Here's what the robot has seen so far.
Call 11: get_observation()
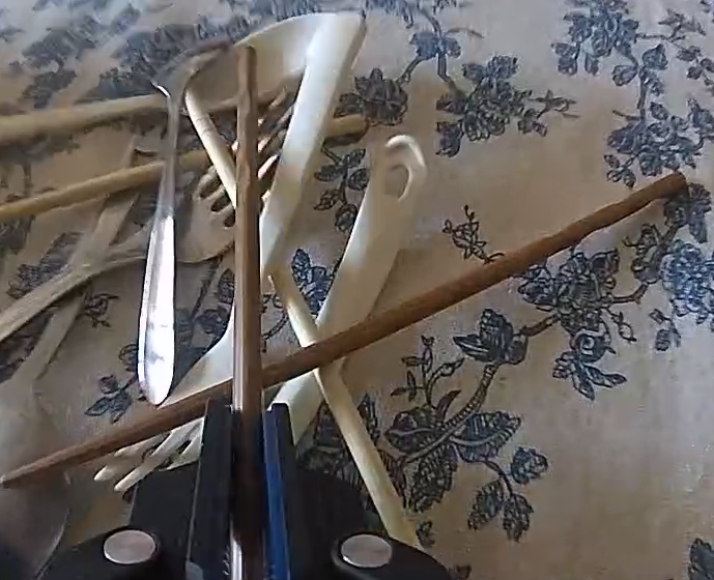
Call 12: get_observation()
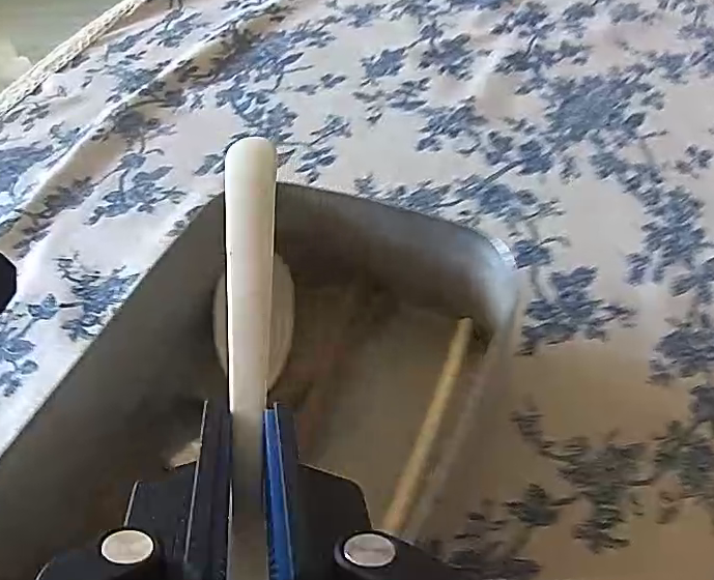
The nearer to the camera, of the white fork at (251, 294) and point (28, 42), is the white fork at (251, 294).
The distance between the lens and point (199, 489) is 94mm.
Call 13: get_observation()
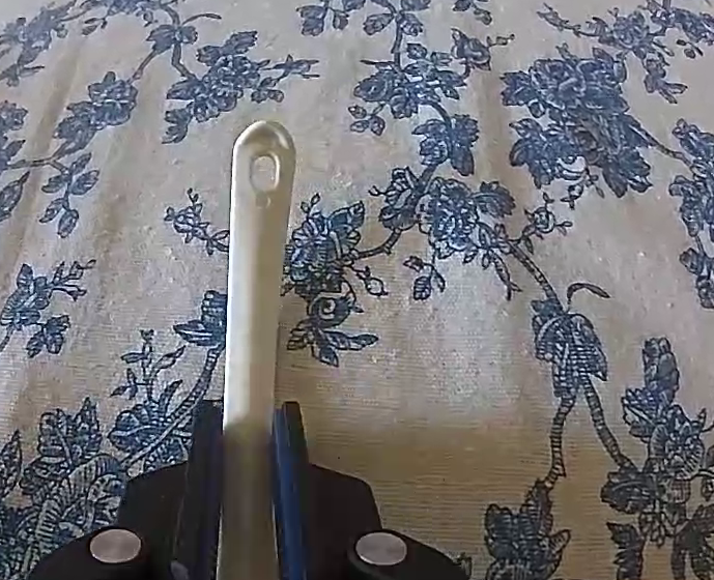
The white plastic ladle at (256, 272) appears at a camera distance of 134mm.
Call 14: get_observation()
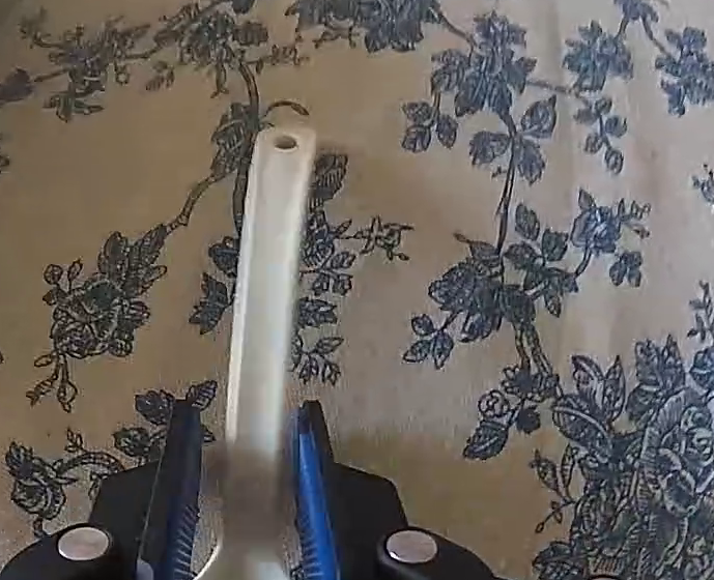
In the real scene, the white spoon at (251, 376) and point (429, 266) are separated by 52mm, point to point.
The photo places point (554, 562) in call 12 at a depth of 193mm.
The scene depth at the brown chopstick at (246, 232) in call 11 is 147mm.
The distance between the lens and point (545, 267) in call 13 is 156mm.
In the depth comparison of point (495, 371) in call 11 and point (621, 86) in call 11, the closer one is point (495, 371) in call 11.
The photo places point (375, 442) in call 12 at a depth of 228mm.
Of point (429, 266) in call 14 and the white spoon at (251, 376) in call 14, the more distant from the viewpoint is point (429, 266) in call 14.
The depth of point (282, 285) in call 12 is 255mm.
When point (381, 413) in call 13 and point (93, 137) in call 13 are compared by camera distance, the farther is point (93, 137) in call 13.
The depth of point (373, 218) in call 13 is 164mm.
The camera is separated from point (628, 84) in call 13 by 198mm.
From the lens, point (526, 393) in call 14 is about 139mm away.
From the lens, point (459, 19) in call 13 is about 213mm away.
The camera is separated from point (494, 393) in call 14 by 139mm.
